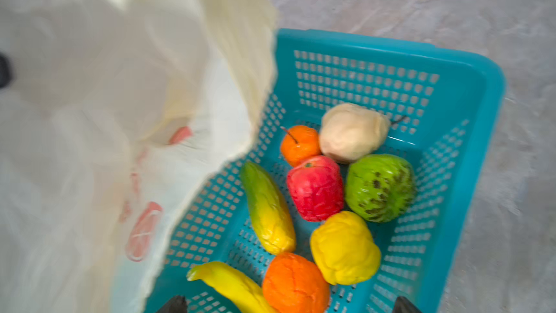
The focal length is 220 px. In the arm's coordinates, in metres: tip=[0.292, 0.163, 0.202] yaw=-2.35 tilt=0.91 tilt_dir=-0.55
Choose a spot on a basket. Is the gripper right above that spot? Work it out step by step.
Basket: pixel (467, 66)
Where the gripper would land: (327, 292)
Error right in the image ≈ 0.146 m
Error up in the image ≈ 0.174 m
Image right, in the arm's axes = (cos(yaw), sin(yaw)) = (cos(-2.35), sin(-2.35)) = (-0.703, -0.711)
Image up, in the arm's axes = (-sin(yaw), cos(yaw)) = (0.711, -0.703)
Move = error right * image right + error up * image up = 0.146 * (-0.703, -0.711) + 0.174 * (0.711, -0.703) = (0.021, -0.226) m
Goal = tip + move = (0.292, 0.163) + (0.021, -0.226) = (0.313, -0.063) m
Distance to move = sqrt(0.021^2 + (-0.226)^2) = 0.227 m
Lined up (within 0.02 m)? 0.227 >= 0.02, so no
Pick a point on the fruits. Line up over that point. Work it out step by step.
Fruits: pixel (315, 188)
Where the gripper would land: (327, 292)
Error right in the image ≈ -0.002 m
Error up in the image ≈ 0.094 m
Image right, in the arm's axes = (cos(yaw), sin(yaw)) = (cos(-2.35), sin(-2.35)) = (-0.703, -0.711)
Image up, in the arm's axes = (-sin(yaw), cos(yaw)) = (0.711, -0.703)
Move = error right * image right + error up * image up = -0.002 * (-0.703, -0.711) + 0.094 * (0.711, -0.703) = (0.068, -0.065) m
Goal = tip + move = (0.292, 0.163) + (0.068, -0.065) = (0.360, 0.098) m
Distance to move = sqrt(0.068^2 + (-0.065)^2) = 0.094 m
Lined up already (within 0.02 m)? 0.094 >= 0.02, so no
